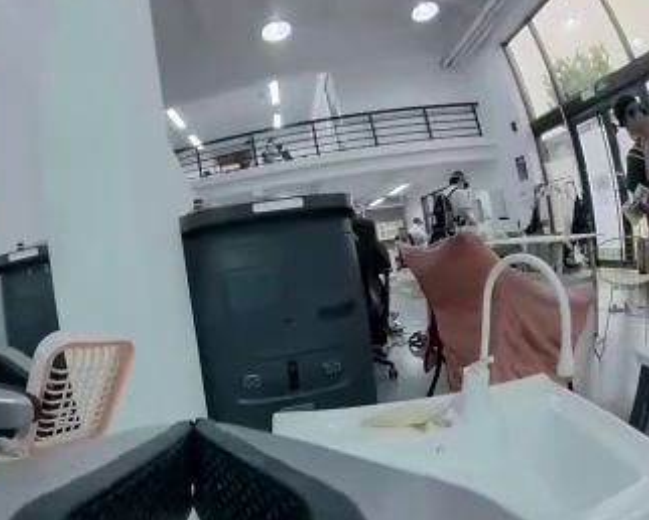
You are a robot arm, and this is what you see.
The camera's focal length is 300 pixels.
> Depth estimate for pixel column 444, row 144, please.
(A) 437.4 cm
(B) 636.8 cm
(B) 636.8 cm
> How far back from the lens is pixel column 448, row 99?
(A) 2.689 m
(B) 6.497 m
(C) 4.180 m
(B) 6.497 m
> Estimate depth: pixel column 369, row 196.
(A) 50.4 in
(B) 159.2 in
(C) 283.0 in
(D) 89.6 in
(C) 283.0 in
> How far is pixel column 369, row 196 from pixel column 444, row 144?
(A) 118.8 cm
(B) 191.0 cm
(B) 191.0 cm
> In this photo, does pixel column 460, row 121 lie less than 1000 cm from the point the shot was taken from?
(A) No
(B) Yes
(B) Yes
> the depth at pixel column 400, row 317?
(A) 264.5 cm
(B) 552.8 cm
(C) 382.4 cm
(C) 382.4 cm
